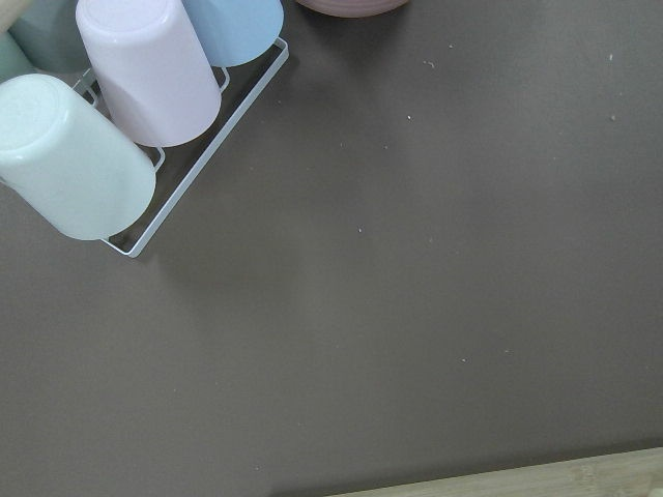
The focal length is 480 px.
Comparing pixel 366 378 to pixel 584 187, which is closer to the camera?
pixel 366 378

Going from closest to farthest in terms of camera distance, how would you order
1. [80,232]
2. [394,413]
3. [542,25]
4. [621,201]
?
[80,232]
[394,413]
[621,201]
[542,25]

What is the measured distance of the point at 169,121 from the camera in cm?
30.0

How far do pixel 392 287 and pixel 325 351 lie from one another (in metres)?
0.07

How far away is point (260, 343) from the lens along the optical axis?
382 mm

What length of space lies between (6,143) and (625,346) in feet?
1.46

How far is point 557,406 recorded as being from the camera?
37.7 cm

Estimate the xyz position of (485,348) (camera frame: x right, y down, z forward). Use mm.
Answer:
(122, 78, 385)

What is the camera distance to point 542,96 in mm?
425

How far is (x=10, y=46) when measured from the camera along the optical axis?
0.29 metres

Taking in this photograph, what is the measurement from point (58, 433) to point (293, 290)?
0.685ft

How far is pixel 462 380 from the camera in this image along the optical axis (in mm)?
380

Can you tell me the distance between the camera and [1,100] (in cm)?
24.5

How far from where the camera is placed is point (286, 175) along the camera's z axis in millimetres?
407

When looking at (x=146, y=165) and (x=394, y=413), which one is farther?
(x=394, y=413)

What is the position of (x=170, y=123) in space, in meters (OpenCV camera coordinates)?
(-0.101, -0.080, 0.302)

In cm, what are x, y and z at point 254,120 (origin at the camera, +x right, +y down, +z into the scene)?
(-6.7, -11.3, 41.6)

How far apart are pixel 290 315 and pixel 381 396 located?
95 mm

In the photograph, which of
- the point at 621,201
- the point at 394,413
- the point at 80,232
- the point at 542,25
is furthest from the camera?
the point at 542,25

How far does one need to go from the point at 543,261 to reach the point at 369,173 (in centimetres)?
16.2

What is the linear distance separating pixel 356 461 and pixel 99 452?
0.639 ft

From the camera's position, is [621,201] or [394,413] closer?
[394,413]

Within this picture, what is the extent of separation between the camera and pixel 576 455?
0.37 meters
